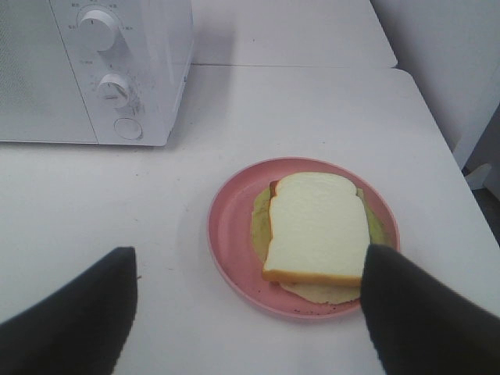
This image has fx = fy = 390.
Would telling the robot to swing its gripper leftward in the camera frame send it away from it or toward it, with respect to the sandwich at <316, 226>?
away from it

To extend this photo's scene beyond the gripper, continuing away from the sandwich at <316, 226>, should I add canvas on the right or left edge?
left

